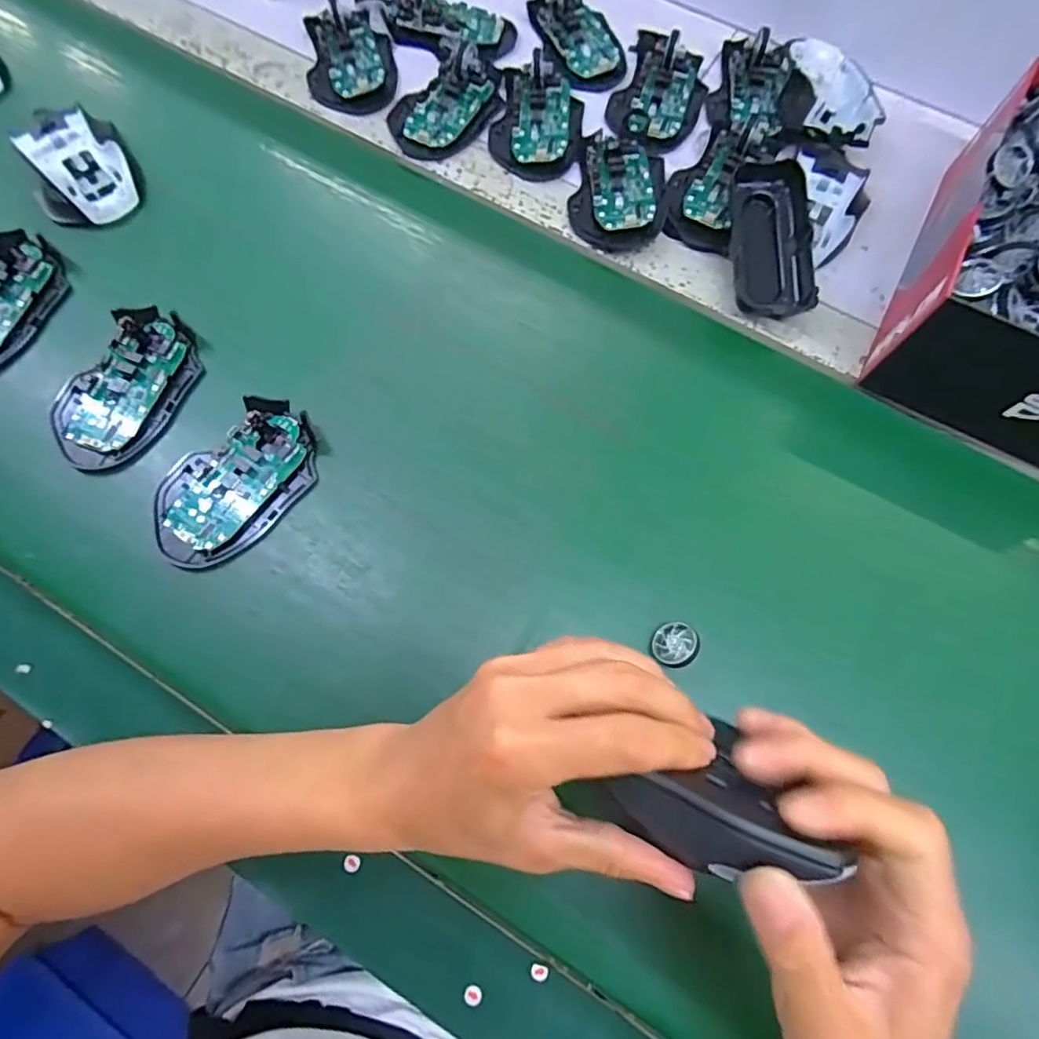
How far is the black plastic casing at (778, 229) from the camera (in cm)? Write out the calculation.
Opposite edges: (764, 163), (776, 320)
Actual span ~ 11.5 cm
Span in pixels = sqrt((776 - 764)**2 + (320 - 163)**2) = 157 px
Focal length ~ 570 px
Depth = focal length * actual span / span in pixels = 570 * 11.5 / 157 = 41.8 cm
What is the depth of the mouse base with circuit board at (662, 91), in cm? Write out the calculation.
Opposite edges: (678, 30), (629, 139)
Actual span ~ 9.9 cm
Span in pixels = sqrt((678 - 629)**2 + (139 - 30)**2) = 120 px
Depth = focal length * actual span / span in pixels = 570 * 9.9 / 120 = 47.0 cm
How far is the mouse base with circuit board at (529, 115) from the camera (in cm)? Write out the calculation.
Opposite edges: (537, 48), (537, 181)
Actual span ~ 10.8 cm
Span in pixels = 181 - 48 = 133 px
Depth = focal length * actual span / span in pixels = 570 * 10.8 / 133 = 46.3 cm
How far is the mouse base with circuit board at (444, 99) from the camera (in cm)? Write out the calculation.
Opposite edges: (489, 61), (406, 154)
Actual span ~ 10.3 cm
Span in pixels = sqrt((489 - 406)**2 + (154 - 61)**2) = 125 px
Depth = focal length * actual span / span in pixels = 570 * 10.3 / 125 = 47.0 cm
